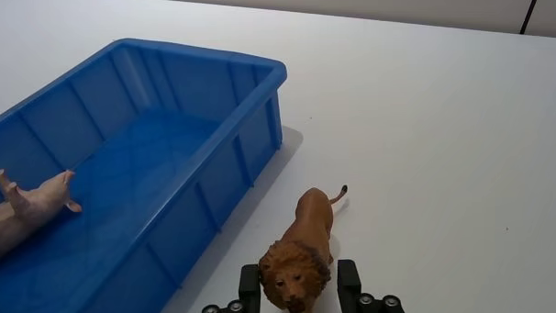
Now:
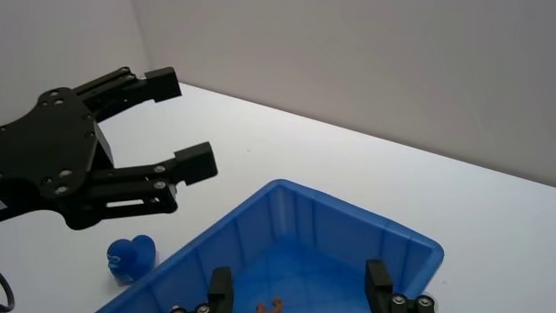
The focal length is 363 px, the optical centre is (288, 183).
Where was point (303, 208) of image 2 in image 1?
[153, 66]
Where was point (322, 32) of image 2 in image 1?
out of view
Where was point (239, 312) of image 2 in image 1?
[99, 181]
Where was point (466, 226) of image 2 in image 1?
[336, 68]
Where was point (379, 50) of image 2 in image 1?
out of view
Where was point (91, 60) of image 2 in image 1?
out of view
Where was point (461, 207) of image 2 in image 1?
[332, 54]
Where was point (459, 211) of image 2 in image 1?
[330, 57]
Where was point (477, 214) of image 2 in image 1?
[347, 56]
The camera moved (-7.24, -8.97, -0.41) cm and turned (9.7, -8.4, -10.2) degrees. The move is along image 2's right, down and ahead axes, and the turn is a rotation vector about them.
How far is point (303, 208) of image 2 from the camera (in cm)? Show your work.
In image 1: (153, 66)
Lens distortion: small
Corrected for the turn = (153, 66) rotated by (-9.7, 8.4, 10.2) degrees = (230, 118)
Parallax in y = 118 - 208 = -90 px
Pixels from centre = 118 - 183 = -65 px
Depth = (focal length * move down - pixels from centre * move ahead) / parallax = (363 * (-8.97) - (-65) * (-0.41)) / (-90) = (-3256.11 - 26.65) / (-90) = -3282.76 / (-90) = 36.5 cm
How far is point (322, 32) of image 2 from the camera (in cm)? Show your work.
In image 1: out of view, so can't triangulate
Estimated depth: about 53.5 cm
